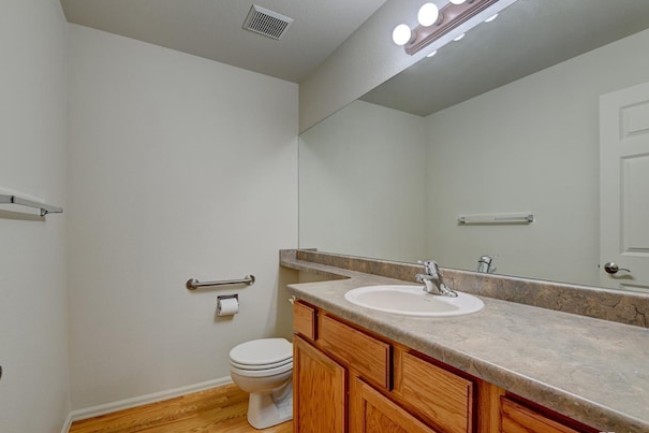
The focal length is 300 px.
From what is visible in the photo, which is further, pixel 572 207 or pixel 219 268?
pixel 219 268

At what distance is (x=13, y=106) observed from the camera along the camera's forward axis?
1.07 m

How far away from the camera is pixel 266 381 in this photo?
1.64 metres

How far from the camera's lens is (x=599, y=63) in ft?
3.12

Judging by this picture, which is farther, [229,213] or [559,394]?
[229,213]

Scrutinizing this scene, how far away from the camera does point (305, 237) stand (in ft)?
8.24

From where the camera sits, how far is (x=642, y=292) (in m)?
0.84

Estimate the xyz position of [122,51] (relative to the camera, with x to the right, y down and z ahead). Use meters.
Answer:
(-1.31, -1.07, 1.93)

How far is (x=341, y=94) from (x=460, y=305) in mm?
1596

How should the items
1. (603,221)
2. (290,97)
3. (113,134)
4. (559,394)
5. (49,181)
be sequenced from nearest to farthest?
(559,394)
(603,221)
(49,181)
(113,134)
(290,97)

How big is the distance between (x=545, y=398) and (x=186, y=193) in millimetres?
2147

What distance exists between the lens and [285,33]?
1.91m

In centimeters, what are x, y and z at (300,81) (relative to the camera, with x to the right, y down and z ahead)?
(-20, -115, 253)

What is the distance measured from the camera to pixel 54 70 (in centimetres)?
155

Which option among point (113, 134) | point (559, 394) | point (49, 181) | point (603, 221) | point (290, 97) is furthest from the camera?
point (290, 97)

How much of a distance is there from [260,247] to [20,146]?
1481 mm

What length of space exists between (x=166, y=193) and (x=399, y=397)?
1.89m

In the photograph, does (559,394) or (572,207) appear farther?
(572,207)

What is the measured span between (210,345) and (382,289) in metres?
1.49

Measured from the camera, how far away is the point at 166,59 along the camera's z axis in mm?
2061

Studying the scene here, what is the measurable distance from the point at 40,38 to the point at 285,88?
1550 millimetres

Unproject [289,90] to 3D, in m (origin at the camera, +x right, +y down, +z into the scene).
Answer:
(-0.30, -1.08, 2.54)

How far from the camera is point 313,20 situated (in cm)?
180
